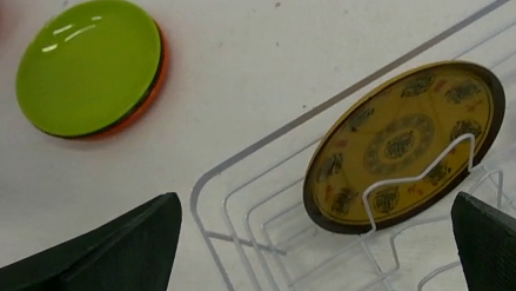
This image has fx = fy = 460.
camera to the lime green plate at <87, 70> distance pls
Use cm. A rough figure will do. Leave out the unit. 46
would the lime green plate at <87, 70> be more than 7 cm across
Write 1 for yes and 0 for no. 1
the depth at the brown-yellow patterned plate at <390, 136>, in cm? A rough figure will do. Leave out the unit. 30
